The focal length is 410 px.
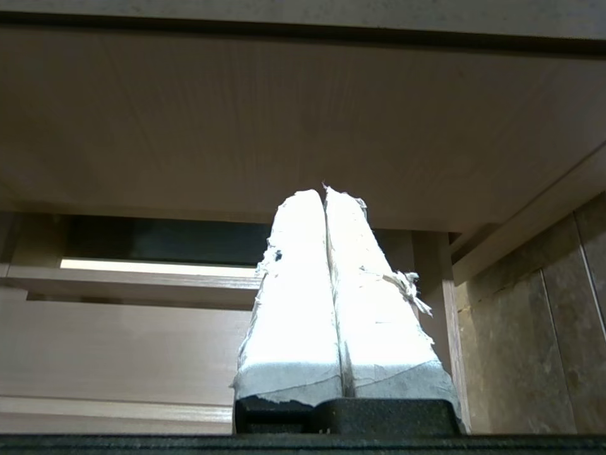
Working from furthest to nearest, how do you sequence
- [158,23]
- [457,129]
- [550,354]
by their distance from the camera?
[550,354]
[457,129]
[158,23]

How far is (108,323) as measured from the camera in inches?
25.56

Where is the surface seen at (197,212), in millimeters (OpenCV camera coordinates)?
(-137, -19, 521)

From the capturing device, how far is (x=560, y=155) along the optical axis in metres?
0.388

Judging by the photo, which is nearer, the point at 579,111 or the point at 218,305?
the point at 579,111

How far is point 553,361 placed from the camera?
0.551m

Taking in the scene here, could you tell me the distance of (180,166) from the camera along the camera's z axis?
1.305ft

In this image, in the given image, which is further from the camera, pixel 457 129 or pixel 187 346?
pixel 187 346

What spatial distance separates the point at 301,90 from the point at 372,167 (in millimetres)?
130

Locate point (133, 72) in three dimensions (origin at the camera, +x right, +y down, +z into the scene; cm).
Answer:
(-11.9, -10.8, 27.8)

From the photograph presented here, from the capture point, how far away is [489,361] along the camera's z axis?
705 millimetres

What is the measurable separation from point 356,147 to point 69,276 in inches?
17.62

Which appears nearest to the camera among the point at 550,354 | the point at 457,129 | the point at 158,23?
the point at 158,23

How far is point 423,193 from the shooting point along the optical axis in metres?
0.454

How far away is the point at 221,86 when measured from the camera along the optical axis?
0.958ft

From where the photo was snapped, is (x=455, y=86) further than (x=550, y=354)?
No

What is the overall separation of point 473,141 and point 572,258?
276mm

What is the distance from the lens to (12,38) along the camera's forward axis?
247 mm

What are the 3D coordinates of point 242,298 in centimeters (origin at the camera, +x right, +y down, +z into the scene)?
(-9.3, 11.0, 62.1)

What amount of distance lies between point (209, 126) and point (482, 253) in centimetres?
48.3

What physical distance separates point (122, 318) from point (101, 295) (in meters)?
0.059

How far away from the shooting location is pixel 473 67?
0.911 ft

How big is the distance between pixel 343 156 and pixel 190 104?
14.5cm
